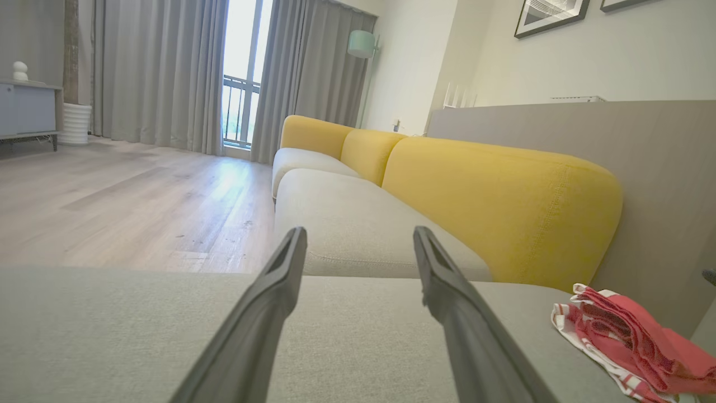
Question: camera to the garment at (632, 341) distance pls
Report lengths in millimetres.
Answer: Roughly 320 mm from the viewpoint.

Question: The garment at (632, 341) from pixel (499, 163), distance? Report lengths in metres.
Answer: Roughly 0.649 m in a straight line.

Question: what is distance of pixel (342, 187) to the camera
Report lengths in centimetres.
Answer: Looks like 119.2 cm.

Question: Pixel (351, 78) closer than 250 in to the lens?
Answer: Yes

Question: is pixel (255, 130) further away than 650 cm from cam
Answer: No

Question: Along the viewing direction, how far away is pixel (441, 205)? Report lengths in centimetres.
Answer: The camera is 109.6 cm from pixel (441, 205).

